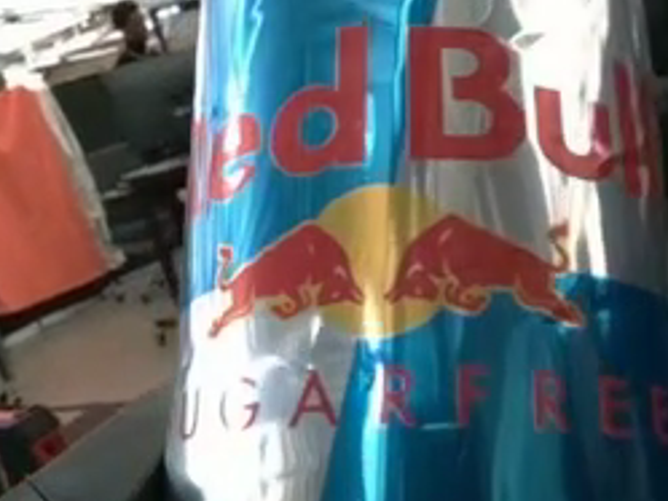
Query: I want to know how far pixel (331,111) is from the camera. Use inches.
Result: 3.0in.
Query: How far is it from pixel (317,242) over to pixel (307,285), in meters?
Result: 0.004m.
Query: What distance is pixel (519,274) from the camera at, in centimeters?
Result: 7.0cm.
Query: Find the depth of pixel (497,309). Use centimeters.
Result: 6.9cm.
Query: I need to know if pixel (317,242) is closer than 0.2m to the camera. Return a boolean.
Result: True
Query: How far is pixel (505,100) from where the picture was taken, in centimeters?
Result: 7.6cm.
